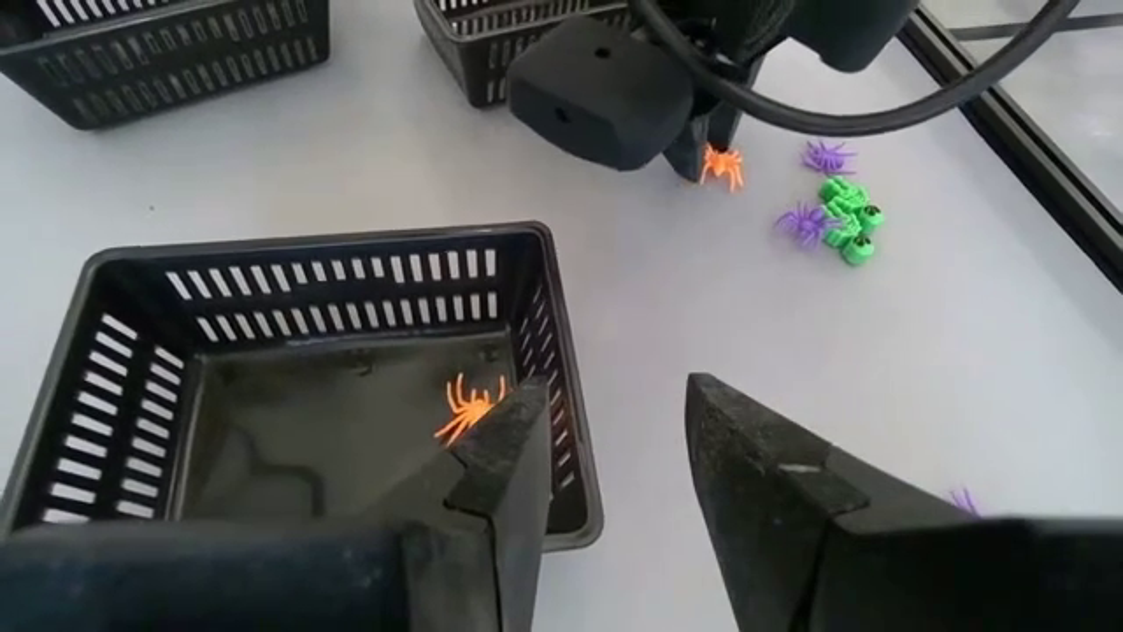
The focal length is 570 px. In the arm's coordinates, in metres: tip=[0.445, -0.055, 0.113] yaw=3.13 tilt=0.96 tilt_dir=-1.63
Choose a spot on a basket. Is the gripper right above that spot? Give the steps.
Basket: at (565, 460)
Where the gripper would land: (582, 498)
Offset right in the picture ~ -0.004 m
Offset up in the picture ~ 0.015 m
Picture right, in the arm's axes = (cos(yaw), sin(yaw)) = (cos(3.13), sin(3.13)) = (-1.000, 0.012)
Picture up, in the arm's axes = (-sin(yaw), cos(yaw)) = (-0.012, -1.000)
Move = offset right * picture right + offset up * picture up = -0.004 * (-1.000, 0.012) + 0.015 * (-0.012, -1.000) = (0.004, -0.015) m
Goal = tip + move = (0.445, -0.055) + (0.004, -0.015) = (0.449, -0.070) m
Distance to move = sqrt(0.004**2 + (-0.015)**2) = 0.016 m
Lined up (within 0.02 m)? 0.016 < 0.02, so yes
